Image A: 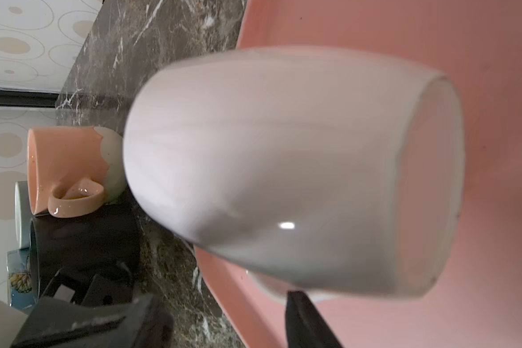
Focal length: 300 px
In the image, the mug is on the left.
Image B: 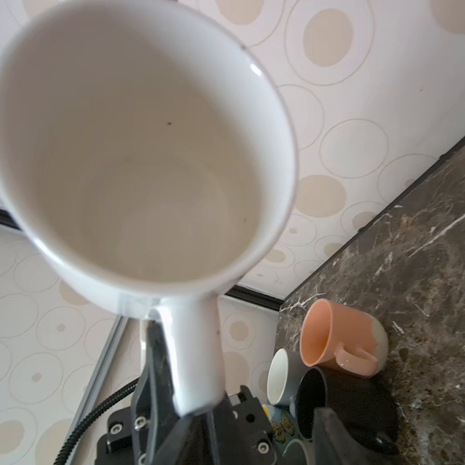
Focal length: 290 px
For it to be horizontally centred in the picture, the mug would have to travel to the left.
